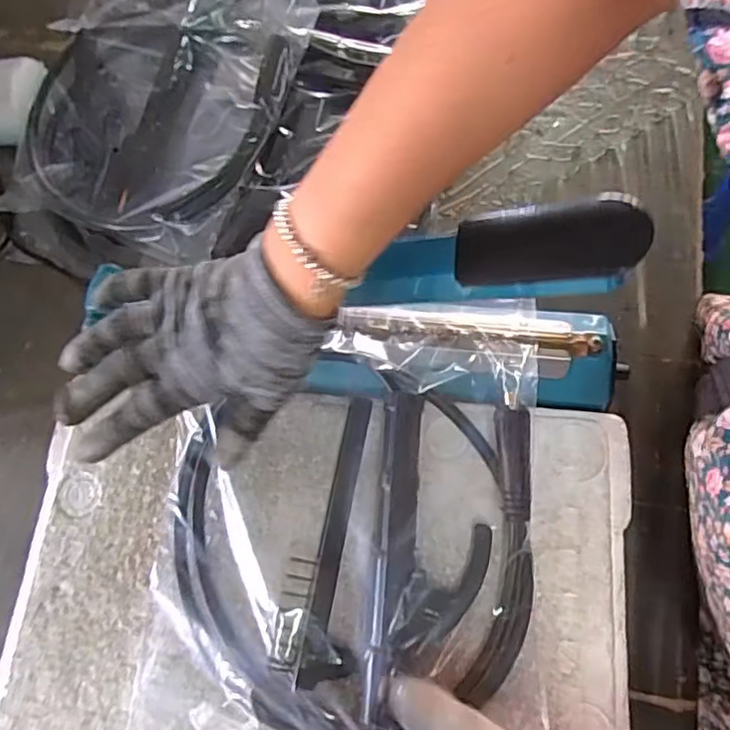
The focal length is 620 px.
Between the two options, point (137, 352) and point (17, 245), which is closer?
point (137, 352)

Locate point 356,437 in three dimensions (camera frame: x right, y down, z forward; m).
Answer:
(-0.006, 0.050, 0.425)

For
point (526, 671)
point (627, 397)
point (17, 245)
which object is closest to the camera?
point (526, 671)

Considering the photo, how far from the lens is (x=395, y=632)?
0.367 m

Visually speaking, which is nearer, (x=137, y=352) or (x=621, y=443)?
(x=137, y=352)

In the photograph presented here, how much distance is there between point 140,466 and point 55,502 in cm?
6.3

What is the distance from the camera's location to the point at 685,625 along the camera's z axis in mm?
446

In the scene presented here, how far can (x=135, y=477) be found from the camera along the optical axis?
440mm

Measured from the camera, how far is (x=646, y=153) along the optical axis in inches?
22.44

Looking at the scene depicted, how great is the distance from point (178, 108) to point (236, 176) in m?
0.098

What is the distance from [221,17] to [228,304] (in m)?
0.439

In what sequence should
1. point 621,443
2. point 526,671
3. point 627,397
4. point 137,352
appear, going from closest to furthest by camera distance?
point 137,352, point 526,671, point 621,443, point 627,397

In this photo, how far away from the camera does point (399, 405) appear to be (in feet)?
1.346

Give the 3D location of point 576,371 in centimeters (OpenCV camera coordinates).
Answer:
(14.6, 0.5, 42.7)

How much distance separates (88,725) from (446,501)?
10.33 inches

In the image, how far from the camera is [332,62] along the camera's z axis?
1.943 ft

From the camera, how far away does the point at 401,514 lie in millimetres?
387

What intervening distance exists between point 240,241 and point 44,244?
0.193 metres

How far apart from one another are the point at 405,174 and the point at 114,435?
0.206m

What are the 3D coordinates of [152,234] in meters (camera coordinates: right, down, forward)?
(-0.177, -0.109, 0.525)

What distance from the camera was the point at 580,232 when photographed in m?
0.309

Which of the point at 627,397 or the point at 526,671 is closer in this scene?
the point at 526,671

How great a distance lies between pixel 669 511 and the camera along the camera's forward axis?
1.532ft
